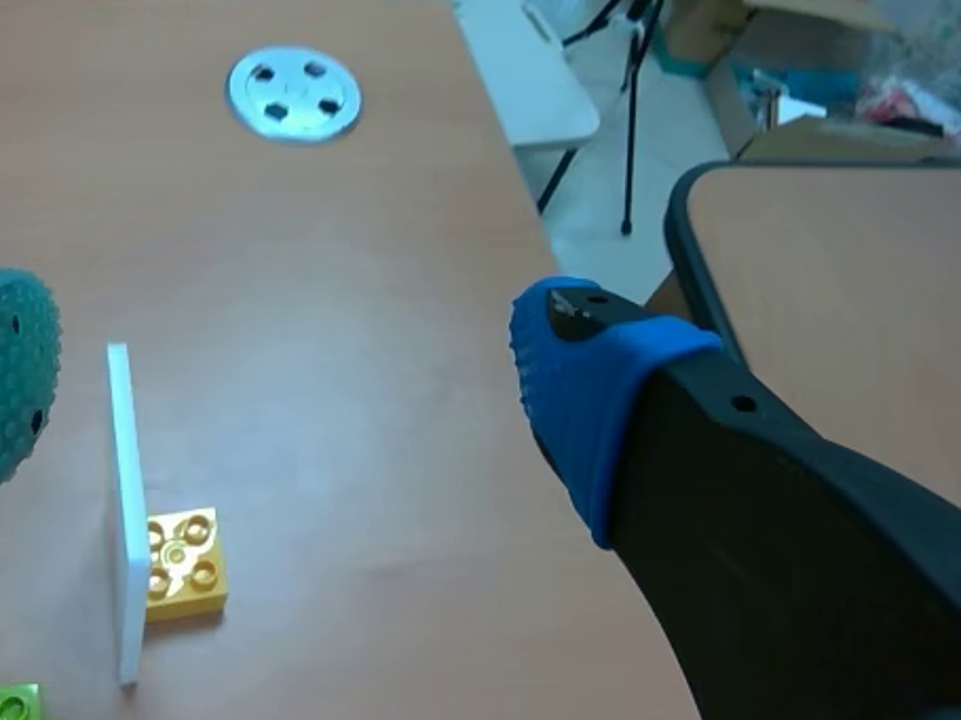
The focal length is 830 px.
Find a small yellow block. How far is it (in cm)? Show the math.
Pixel: (186, 583)
Edges: (175, 514), (188, 615)
Apparent span = sqrt((188 - 175)^2 + (615 - 514)^2) = 102 px
Actual span: about 3.5 cm
Depth = focal length * actual span / apparent span = 830 * 3.5 / 102 = 28.5 cm
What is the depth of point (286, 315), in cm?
37.0
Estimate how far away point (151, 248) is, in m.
0.377
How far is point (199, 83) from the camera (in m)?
0.447
